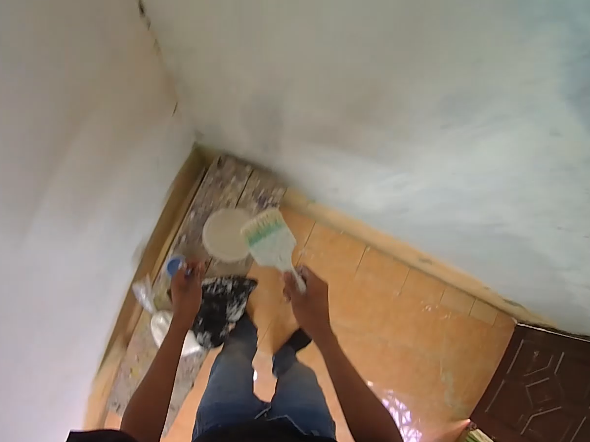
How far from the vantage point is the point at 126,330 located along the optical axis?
1.043 meters

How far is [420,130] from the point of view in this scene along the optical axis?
398mm

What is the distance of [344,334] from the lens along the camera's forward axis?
147.0cm

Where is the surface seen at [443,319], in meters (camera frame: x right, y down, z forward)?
(0.885, 0.576, 1.549)

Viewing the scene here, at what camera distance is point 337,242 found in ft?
4.889

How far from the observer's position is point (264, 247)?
482 millimetres

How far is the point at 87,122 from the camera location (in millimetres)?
357

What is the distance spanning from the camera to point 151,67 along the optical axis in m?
0.432

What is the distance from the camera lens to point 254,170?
94.9 cm

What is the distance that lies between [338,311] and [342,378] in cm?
105.3

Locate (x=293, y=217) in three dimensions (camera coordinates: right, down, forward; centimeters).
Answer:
(-0.9, -1.8, 147.2)

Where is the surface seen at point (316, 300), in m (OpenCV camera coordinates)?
(0.038, 0.135, 0.498)

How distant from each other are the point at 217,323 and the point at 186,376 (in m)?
0.254

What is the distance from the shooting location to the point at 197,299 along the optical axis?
566 mm

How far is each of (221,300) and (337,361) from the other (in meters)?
0.492
